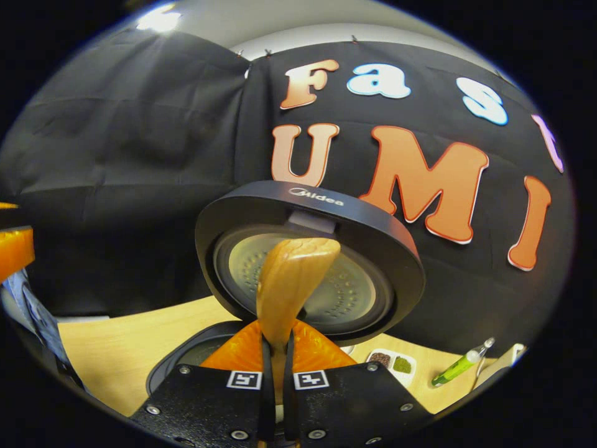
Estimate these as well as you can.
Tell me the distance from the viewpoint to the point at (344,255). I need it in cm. Roughly 13.5 cm.
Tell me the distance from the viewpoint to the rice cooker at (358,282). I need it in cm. Roughly 15.9 cm.
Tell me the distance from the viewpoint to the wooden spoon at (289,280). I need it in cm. Roughly 8.7 cm.
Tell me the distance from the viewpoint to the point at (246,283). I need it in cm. Roughly 21.6 cm.
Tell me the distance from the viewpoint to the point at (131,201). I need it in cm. Roughly 58.5 cm.
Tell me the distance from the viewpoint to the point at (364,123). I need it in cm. Roughly 57.5 cm.
